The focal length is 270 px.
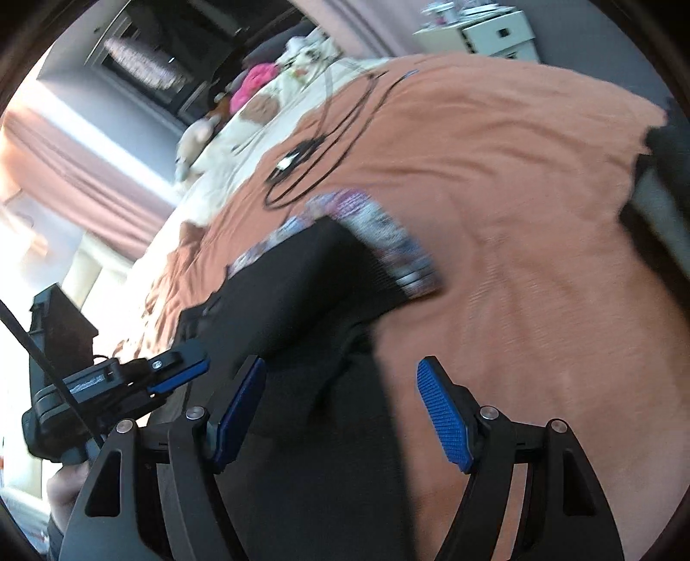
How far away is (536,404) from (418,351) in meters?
0.10

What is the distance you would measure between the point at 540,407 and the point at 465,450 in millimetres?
111

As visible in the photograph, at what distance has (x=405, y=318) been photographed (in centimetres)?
22.2

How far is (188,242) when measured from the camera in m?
0.67

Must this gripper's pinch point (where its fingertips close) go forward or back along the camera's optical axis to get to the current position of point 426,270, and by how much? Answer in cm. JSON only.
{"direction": "forward", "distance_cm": 8.6}

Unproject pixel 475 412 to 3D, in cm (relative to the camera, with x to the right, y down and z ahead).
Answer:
(4.5, 4.2, 7.7)

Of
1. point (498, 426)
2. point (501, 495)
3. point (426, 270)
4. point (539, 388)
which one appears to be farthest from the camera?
point (426, 270)

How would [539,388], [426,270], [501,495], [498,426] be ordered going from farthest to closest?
[426,270], [539,388], [498,426], [501,495]

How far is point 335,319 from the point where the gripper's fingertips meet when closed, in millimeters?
103

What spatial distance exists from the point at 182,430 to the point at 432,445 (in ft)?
0.52

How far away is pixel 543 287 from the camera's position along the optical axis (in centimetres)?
15.9

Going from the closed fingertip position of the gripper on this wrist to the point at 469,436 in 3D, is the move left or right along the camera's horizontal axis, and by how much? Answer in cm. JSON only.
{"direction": "right", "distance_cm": 3.8}

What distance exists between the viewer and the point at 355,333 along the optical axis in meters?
0.23

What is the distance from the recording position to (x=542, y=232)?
0.563 feet

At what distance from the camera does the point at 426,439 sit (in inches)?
6.30

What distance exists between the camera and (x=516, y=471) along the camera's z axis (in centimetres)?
11.2

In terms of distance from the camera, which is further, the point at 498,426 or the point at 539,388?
the point at 539,388

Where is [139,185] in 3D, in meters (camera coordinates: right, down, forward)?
(-1.159, -0.585, 1.156)

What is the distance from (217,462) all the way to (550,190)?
0.28 meters

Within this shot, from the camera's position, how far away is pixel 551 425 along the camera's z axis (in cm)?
6.4

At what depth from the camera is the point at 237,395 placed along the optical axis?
0.286ft

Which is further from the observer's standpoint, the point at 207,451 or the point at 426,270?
the point at 426,270

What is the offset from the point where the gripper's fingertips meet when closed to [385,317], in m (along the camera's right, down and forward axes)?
(0.036, -0.011, 0.100)

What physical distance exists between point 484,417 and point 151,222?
5.704 ft

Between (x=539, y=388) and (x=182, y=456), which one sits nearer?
(x=182, y=456)

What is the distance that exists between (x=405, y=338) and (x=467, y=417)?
13.8 cm

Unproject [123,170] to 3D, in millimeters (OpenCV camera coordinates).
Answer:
(-1267, -681, 1077)
